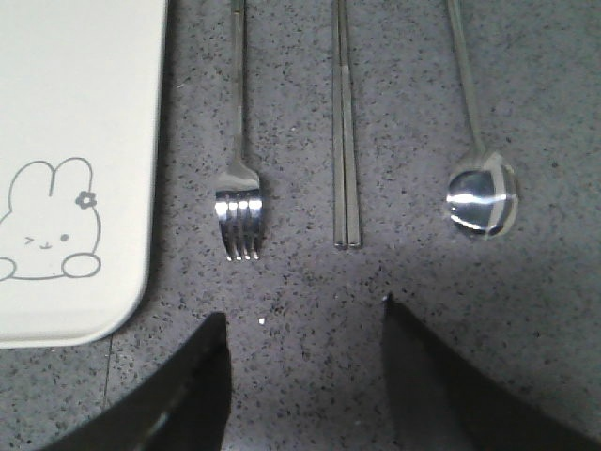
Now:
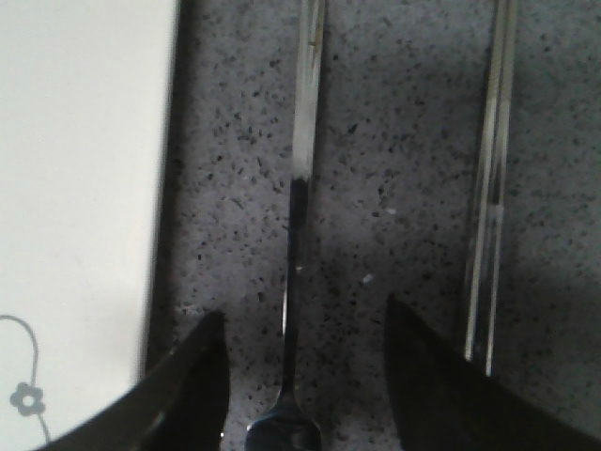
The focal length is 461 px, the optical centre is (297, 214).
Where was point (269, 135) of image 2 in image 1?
[219, 55]
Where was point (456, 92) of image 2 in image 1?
[318, 23]
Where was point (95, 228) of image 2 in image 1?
[125, 109]
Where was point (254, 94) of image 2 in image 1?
[210, 38]
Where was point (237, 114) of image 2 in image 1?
[201, 48]
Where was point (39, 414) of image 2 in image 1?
[93, 206]
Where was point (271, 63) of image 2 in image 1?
[218, 23]
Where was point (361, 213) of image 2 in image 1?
[274, 84]
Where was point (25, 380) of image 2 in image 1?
[85, 189]
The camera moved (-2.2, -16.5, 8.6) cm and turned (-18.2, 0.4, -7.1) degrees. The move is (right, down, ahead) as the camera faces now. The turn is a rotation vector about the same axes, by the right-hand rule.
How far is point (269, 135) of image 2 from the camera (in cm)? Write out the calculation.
In image 1: (219, 55)
Lens distortion: small
Without the rotation = (219, 55) rotated by (18.2, -0.4, 7.1) degrees = (235, -148)
Parallax in y = -148 − 135 = -283 px
Pixels from centre = -148 − 214 = -362 px
Depth = (focal length × move down − pixels from centre × move ahead) ÷ parallax = (461 × (-16.5) − (-362) × 8.6) ÷ (-283) = (-7606.5 − (-3113.2)) ÷ (-283) = -4493.3 ÷ (-283) = 15.9 cm
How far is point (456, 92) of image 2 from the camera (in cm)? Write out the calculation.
In image 1: (318, 23)
Lens distortion: small
Without the rotation = (318, 23) rotated by (18.2, -0.4, 7.1) degrees = (358, -177)
Parallax in y = -177 − 92 = -269 px
Pixels from centre = -177 − 214 = -391 px
Depth = (focal length × move down − pixels from centre × move ahead) ÷ parallax = (461 × (-16.5) − (-391) × 8.6) ÷ (-269) = (-7606.5 − (-3362.6)) ÷ (-269) = -4243.9 ÷ (-269) = 15.8 cm
